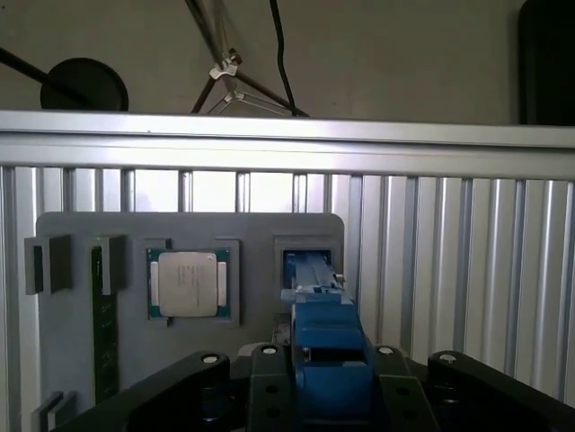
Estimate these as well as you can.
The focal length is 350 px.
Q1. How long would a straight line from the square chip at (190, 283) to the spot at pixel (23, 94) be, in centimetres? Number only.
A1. 118.1

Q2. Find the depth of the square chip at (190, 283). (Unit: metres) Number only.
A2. 0.227

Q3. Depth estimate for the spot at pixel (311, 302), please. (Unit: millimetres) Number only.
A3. 118

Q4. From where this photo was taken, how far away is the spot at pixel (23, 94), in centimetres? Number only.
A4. 105.1

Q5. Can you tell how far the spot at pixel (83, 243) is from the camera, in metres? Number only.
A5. 0.234

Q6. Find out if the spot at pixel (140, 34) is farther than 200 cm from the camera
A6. no

